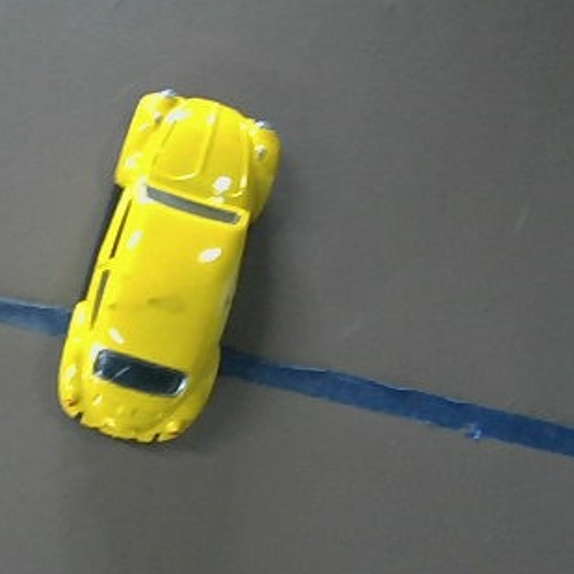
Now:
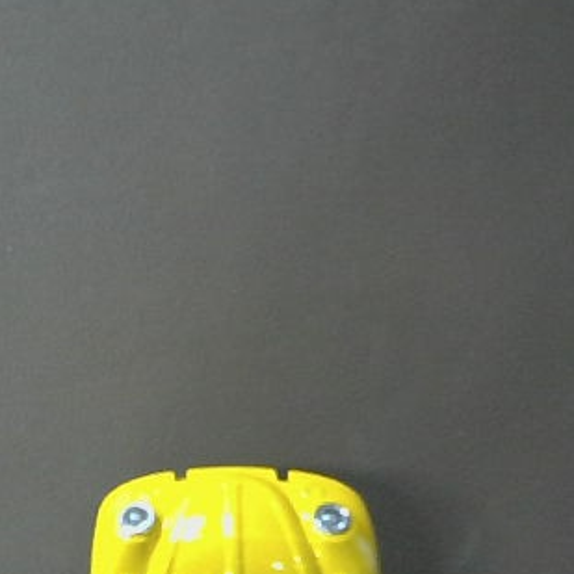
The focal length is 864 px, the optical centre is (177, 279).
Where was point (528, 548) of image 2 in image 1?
[385, 341]
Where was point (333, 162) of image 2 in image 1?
[359, 94]
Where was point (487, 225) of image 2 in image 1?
[426, 161]
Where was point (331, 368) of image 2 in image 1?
[317, 201]
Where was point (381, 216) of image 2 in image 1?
[373, 132]
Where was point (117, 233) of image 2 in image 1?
[232, 81]
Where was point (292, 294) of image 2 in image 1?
[312, 153]
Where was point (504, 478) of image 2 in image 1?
[386, 298]
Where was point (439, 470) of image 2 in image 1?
[353, 279]
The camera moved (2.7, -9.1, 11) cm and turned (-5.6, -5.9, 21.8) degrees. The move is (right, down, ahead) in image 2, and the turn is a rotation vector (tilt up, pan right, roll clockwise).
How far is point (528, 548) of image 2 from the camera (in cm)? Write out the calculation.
In image 1: (385, 341)
Lens distortion: small
Without the rotation = (385, 341) rotated by (5.6, 5.9, -21.8) degrees = (473, 157)
Shift in y = 157 - 548 = -391 px
Pixels from centre = 157 - 279 = -122 px
Depth = (focal length · move down - pixels from centre · move ahead) / shift = (864 · (-9.1) - (-122) · 11) / (-391) = (-7862.4 - (-1342)) / (-391) = -6520.4 / (-391) = 16.7 cm
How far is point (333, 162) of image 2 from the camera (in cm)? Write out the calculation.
In image 1: (359, 94)
Lens distortion: small
Without the rotation = (359, 94) rotated by (5.6, 5.9, -21.8) degrees = (355, -75)
Shift in y = -75 - 162 = -237 px
Pixels from centre = -75 - 279 = -354 px
Depth = (focal length · move down - pixels from centre · move ahead) / shift = (864 · (-9.1) - (-354) · 11) / (-237) = (-7862.4 - (-3894)) / (-237) = -3968.4 / (-237) = 16.7 cm
